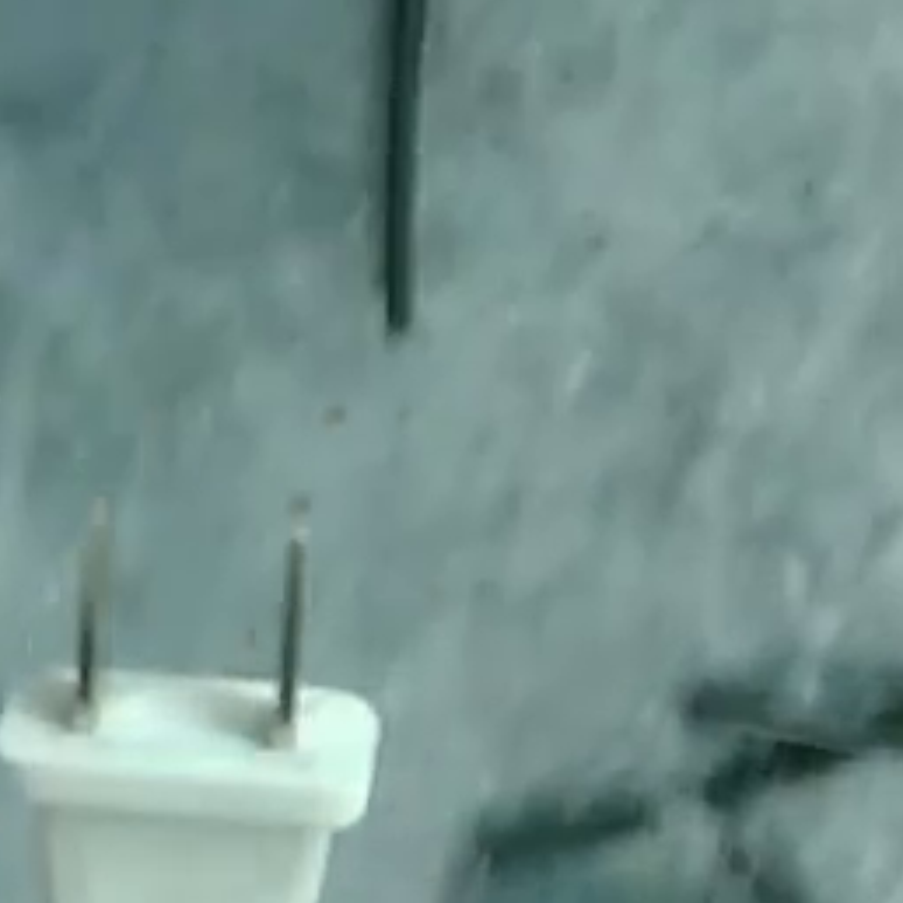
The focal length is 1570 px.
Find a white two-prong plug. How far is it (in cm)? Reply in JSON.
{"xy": [190, 796], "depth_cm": 10.9}
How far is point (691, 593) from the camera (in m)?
0.206
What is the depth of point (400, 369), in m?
0.198
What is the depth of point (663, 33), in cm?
19.5
